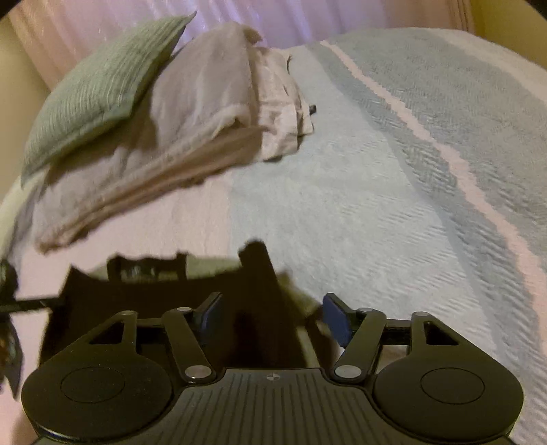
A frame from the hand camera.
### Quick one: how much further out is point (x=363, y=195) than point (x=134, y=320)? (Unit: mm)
Approximately 123 mm.

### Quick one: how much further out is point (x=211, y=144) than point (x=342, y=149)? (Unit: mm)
Approximately 51 mm.

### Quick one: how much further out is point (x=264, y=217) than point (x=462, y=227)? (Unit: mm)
Approximately 89 mm.

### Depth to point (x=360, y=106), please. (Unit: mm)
279 mm, roughly.

